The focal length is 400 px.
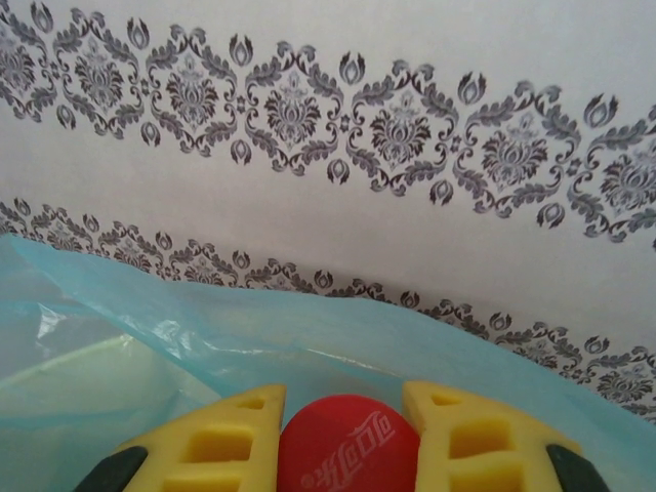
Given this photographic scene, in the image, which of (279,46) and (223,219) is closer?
(279,46)

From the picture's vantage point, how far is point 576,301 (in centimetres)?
23.8

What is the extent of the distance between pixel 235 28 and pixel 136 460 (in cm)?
20.6

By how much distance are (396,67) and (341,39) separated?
0.098 ft

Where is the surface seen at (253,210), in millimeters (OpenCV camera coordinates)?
(-48, -25, 259)

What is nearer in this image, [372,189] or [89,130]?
[372,189]

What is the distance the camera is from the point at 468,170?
21.4cm

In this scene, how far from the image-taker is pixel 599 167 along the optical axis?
7.81 inches

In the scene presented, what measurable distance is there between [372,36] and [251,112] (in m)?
0.08

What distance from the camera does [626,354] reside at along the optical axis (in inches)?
9.77

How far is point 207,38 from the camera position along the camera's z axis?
0.21 metres

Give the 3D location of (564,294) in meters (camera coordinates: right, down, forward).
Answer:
(0.140, 0.026, 0.238)

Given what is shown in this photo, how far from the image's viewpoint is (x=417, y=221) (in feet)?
0.78

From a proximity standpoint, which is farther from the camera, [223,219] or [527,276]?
[223,219]

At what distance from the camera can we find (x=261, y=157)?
238mm

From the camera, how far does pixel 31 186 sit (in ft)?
0.96

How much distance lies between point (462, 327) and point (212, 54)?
0.22 meters

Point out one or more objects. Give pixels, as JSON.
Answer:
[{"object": "blue-green bag", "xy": [205, 338]}]
